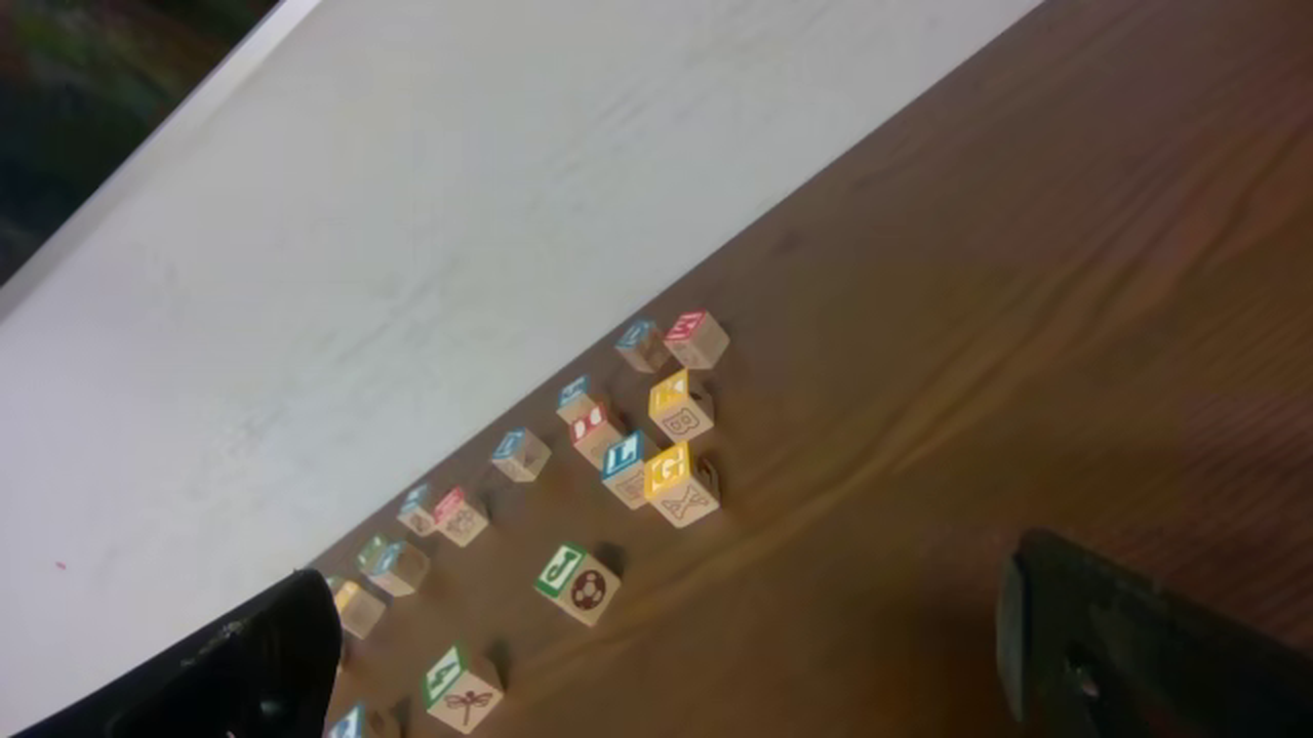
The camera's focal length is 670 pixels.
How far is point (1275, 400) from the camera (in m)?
0.222
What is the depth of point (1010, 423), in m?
0.283
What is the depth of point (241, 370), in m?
0.611
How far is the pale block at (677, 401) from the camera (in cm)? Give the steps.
True span ≈ 4.0 cm
Edges: (665, 382), (698, 435)
Span in the image = √((698 − 665)² + (435 − 382)²) = 62 px
Distance = focal length × true span ÷ span in the image = 670 × 4.0 ÷ 62 = 43.2 cm
